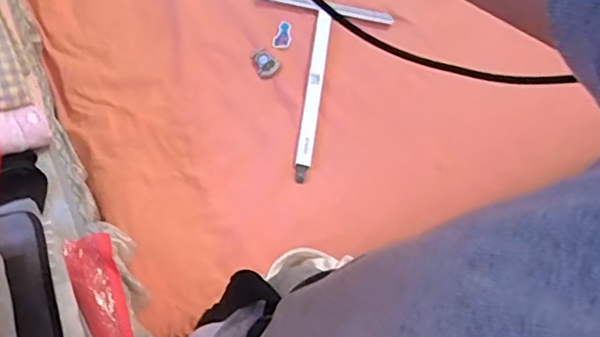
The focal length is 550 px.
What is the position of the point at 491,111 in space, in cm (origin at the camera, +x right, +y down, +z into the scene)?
(30.4, -9.5, 100.3)

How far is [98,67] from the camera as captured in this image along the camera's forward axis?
96.6 centimetres

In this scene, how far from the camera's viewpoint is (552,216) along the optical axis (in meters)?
0.22

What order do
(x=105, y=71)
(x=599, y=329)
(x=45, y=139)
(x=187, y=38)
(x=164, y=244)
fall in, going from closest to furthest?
(x=599, y=329)
(x=45, y=139)
(x=164, y=244)
(x=105, y=71)
(x=187, y=38)

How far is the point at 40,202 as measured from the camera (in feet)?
2.21

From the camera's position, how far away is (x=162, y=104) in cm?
98.3

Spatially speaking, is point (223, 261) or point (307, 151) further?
point (307, 151)

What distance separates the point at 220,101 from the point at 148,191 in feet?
0.73

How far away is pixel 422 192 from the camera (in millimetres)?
986

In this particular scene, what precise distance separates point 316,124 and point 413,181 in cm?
19.1

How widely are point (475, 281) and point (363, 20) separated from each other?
38.27 inches

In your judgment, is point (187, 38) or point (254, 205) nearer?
point (254, 205)

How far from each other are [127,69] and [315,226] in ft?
1.48

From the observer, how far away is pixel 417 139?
1012 mm

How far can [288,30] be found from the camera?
44.33 inches

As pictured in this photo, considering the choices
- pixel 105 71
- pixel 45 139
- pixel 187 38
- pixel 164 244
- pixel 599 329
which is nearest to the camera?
pixel 599 329

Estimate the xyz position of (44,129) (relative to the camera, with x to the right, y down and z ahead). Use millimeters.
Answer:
(-348, -54, 696)

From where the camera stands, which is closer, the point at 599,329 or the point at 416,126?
the point at 599,329

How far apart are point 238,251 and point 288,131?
242mm

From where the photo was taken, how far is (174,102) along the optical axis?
0.99 metres

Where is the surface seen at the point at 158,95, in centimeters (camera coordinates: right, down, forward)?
(-26.5, -13.6, 98.9)

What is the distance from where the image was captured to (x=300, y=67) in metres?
1.08

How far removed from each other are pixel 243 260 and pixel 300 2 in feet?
1.77
